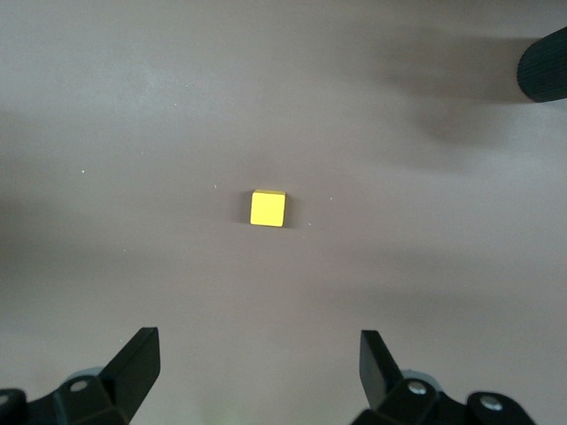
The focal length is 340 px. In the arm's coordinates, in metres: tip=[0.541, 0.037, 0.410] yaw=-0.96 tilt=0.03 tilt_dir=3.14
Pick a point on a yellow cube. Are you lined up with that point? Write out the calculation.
Yellow cube: pixel (268, 203)
Spot straight below the gripper: (281, 218)
Error right in the image ≈ -0.018 m
Error up in the image ≈ 0.023 m
Image right, in the arm's axes = (cos(yaw), sin(yaw)) = (cos(-0.96), sin(-0.96)) = (0.574, -0.819)
Image up, in the arm's axes = (-sin(yaw), cos(yaw)) = (0.819, 0.574)
Move = error right × image right + error up × image up = -0.018 × (0.574, -0.819) + 0.023 × (0.819, 0.574) = (0.009, 0.028) m
Target = tip + move = (0.541, 0.037) + (0.009, 0.028) = (0.550, 0.065) m
Length of the move = √(0.009² + 0.028²) = 0.029 m
Lined up (within 0.02 m)? 0.029 ≥ 0.02, so no
